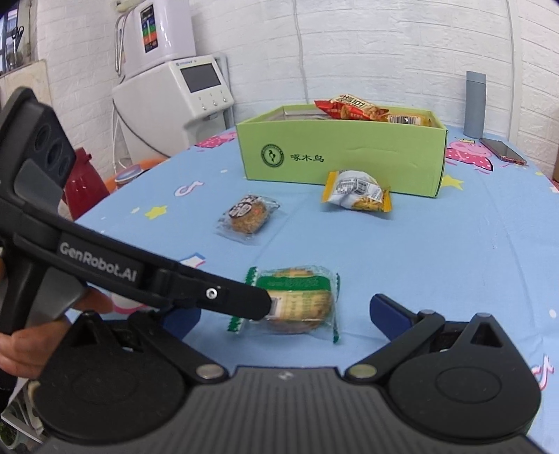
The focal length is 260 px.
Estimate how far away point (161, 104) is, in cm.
73.2
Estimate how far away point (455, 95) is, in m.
0.571
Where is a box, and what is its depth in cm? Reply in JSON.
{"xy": [293, 144], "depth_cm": 33.4}
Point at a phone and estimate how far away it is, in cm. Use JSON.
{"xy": [503, 152], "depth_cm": 42.2}
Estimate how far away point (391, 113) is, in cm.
39.3
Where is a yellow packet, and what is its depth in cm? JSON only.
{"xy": [352, 189], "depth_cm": 28.5}
